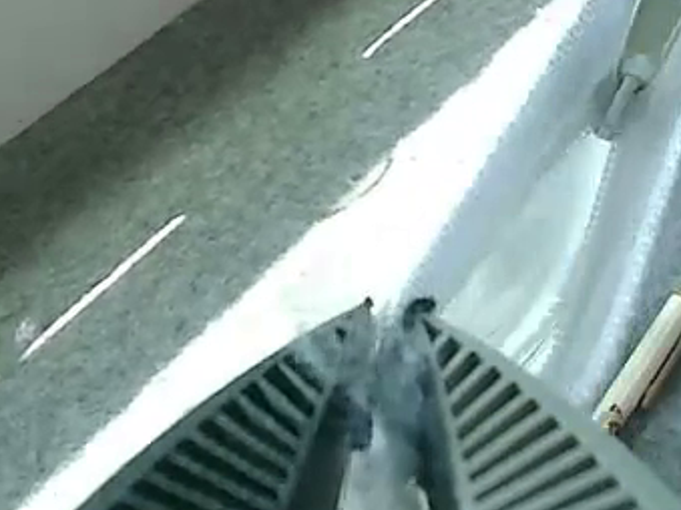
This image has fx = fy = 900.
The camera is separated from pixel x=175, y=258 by 469 mm.
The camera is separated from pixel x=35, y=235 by 516 mm.
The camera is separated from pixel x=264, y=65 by 557 mm.
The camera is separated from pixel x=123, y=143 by 550 mm.
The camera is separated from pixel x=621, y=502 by 90 mm.
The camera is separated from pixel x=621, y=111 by 182 mm.
